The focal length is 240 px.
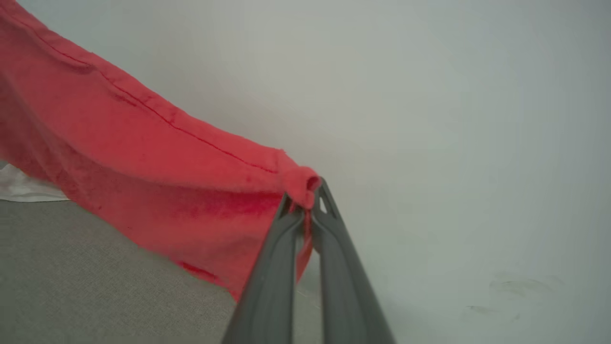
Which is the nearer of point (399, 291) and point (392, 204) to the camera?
point (392, 204)

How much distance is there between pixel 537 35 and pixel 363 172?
24.6 centimetres

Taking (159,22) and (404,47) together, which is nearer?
(404,47)

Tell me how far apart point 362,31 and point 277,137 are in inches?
7.64

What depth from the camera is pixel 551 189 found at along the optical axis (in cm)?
27.9

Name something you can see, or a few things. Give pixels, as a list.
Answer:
- stitched hem (193, 135)

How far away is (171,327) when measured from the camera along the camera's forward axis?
0.807 feet

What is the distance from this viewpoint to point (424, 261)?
0.405 metres

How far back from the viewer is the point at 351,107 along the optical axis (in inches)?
12.70

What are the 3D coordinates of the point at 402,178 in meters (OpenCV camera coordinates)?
(0.146, 0.015, 0.345)

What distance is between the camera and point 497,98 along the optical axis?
25.8 centimetres

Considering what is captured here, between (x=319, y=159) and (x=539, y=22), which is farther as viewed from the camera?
(x=319, y=159)

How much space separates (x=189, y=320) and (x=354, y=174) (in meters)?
0.288

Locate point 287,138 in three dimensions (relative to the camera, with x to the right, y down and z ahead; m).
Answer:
(-0.027, -0.049, 0.382)

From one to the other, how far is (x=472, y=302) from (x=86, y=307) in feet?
1.870

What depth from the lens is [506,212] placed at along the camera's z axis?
0.314 metres

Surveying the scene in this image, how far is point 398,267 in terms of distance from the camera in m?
0.434

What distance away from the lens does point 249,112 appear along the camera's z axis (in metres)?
0.383
